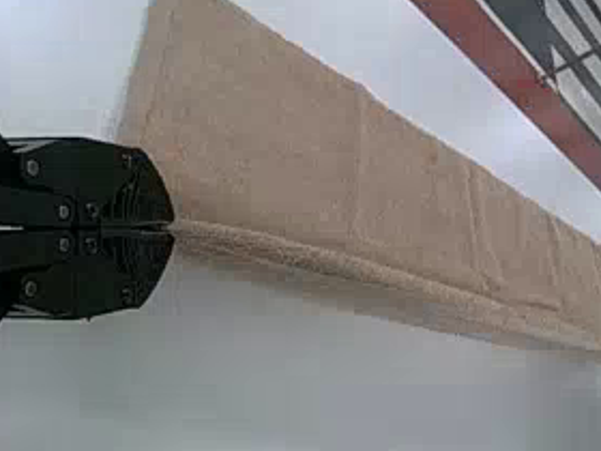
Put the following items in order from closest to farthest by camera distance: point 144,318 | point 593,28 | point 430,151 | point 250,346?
point 144,318
point 250,346
point 430,151
point 593,28

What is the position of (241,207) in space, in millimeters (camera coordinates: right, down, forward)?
(-40, -13, 328)

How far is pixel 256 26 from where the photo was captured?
0.395 meters

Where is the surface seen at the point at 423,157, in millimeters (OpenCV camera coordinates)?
(135, -73, 497)

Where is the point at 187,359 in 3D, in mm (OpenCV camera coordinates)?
(-65, 78, 274)

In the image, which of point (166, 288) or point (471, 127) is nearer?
point (166, 288)

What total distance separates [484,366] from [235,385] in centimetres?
28.2

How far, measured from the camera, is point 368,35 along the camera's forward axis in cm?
50.2

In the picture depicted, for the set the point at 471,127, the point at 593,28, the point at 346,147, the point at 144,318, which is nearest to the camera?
the point at 144,318

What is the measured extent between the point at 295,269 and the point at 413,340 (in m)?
0.134

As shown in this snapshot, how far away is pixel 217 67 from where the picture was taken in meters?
0.356

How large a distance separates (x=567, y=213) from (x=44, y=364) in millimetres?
740

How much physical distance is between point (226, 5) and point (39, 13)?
0.479ft

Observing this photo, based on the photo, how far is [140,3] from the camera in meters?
0.330

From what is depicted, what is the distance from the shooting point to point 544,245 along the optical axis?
24.40 inches

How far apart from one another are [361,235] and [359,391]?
128mm

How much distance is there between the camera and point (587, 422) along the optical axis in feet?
1.816

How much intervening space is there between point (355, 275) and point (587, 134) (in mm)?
4136

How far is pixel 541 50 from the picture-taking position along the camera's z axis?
3.602 meters

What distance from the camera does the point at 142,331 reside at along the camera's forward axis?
264mm

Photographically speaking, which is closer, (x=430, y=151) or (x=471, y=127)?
(x=430, y=151)

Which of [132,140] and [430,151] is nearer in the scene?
[132,140]

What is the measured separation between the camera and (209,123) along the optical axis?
333 mm
